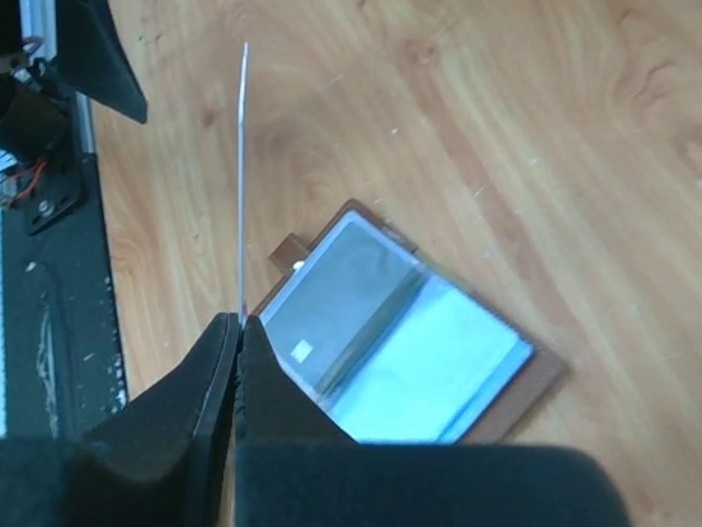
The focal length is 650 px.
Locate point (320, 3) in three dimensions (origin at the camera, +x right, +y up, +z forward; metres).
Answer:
(-0.023, 0.194, 0.479)

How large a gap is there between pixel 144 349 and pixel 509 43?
0.306 m

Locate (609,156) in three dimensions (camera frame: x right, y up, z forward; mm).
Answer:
(128, 54, 343)

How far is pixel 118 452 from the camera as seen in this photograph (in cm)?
6.9

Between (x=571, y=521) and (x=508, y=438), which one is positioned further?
(x=508, y=438)

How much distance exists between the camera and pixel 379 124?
41.5 centimetres

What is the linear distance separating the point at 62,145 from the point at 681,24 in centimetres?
47.4

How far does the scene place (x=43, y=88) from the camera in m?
0.591

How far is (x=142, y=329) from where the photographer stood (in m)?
0.445

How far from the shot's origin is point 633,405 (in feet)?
0.982

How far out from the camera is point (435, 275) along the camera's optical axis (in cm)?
35.2

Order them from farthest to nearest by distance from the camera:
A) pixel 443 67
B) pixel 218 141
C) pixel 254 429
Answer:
1. pixel 218 141
2. pixel 443 67
3. pixel 254 429

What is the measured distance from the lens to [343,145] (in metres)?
0.422

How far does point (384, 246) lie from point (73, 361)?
260 mm

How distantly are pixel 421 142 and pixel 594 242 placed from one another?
11.7 cm

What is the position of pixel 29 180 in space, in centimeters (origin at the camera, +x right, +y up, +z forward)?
(-29.4, 7.6, 55.9)

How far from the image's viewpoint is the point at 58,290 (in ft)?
1.634

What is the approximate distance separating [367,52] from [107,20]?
18.2 centimetres

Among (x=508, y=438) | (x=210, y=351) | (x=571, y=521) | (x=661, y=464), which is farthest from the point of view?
(x=508, y=438)

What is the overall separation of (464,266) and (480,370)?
0.201 ft

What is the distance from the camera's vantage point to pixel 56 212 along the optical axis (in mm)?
527

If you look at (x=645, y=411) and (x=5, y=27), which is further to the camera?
(x=5, y=27)

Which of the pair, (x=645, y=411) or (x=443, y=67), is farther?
(x=443, y=67)
